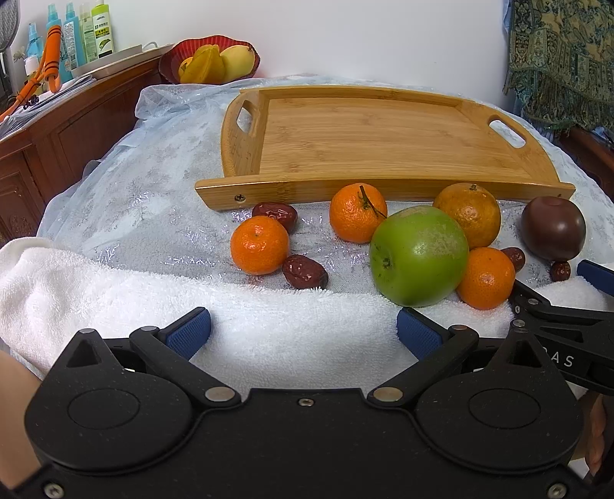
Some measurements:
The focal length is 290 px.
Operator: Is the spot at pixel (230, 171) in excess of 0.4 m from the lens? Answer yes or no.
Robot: no
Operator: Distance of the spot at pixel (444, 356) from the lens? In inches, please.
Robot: 2.9 in
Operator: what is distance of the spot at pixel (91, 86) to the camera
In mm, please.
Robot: 299 mm
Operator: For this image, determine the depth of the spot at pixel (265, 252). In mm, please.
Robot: 166 mm
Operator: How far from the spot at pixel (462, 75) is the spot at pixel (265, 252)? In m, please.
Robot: 0.822 m
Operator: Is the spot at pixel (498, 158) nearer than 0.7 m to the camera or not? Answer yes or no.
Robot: yes
